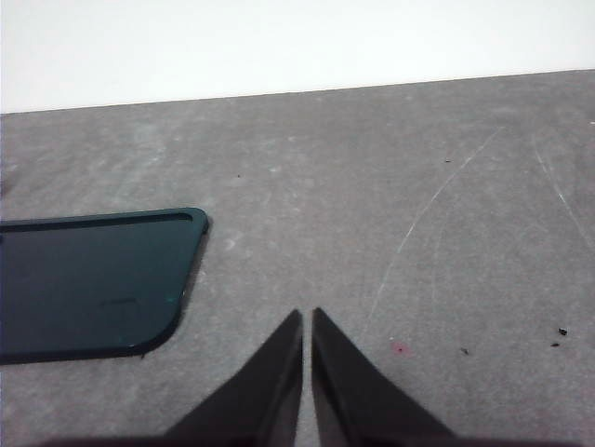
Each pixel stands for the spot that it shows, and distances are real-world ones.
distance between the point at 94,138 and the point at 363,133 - 366 mm
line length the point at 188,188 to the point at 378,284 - 238 mm
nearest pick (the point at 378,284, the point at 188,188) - the point at 378,284
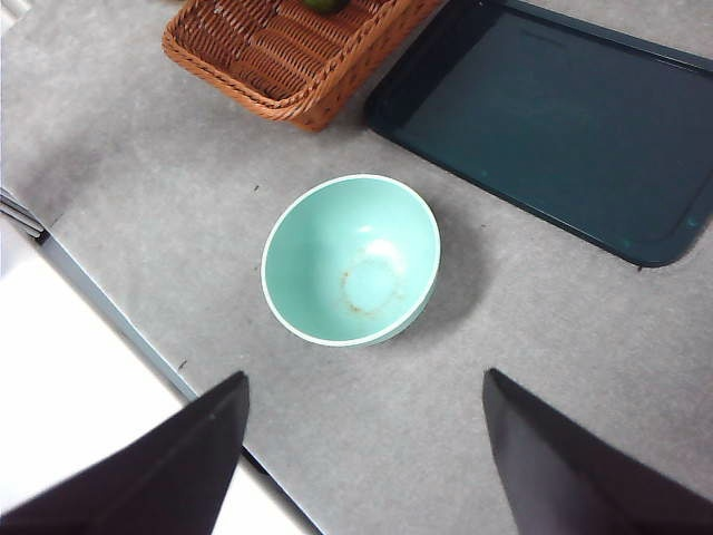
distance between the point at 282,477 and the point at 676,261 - 288 mm
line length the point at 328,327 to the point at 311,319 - 13 mm
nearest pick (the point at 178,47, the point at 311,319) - the point at 311,319
